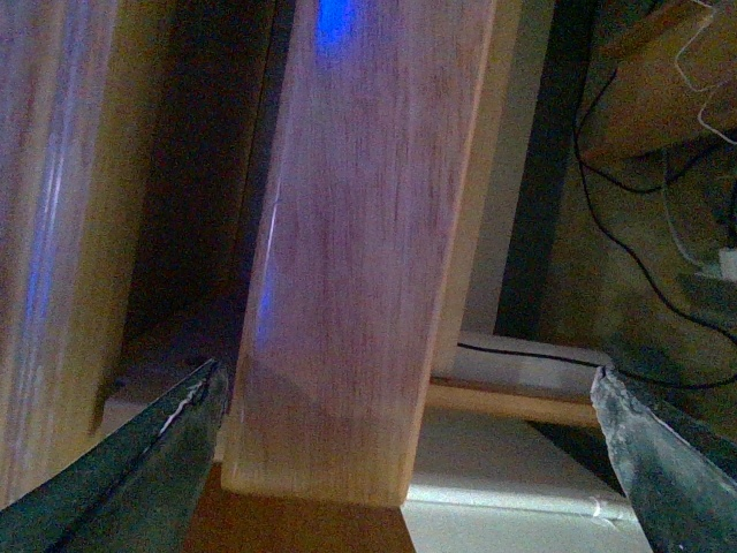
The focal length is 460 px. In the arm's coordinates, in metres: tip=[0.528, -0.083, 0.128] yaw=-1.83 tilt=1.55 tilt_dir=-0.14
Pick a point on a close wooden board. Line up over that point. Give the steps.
Close wooden board: pixel (385, 75)
Where the gripper would land: (408, 379)
Offset right in the picture: about 0.052 m (as if seen from straight overhead; perspective puts the point's pixel left of the landing spot)
Offset up in the picture: about 0.040 m
Picture right, in the arm's axes = (cos(yaw), sin(yaw)) = (cos(-1.83), sin(-1.83)) = (-0.256, -0.967)
Picture up, in the arm's axes = (-sin(yaw), cos(yaw)) = (0.967, -0.256)
Move = offset right * picture right + offset up * picture up = 0.052 * (-0.256, -0.967) + 0.040 * (0.967, -0.256) = (0.025, -0.061) m
Target = tip + move = (0.528, -0.083) + (0.025, -0.061) = (0.553, -0.144) m
Distance to move = sqrt(0.025^2 + (-0.061)^2) = 0.066 m
Lined up before moving (within 0.02 m)? 0.066 >= 0.02, so no
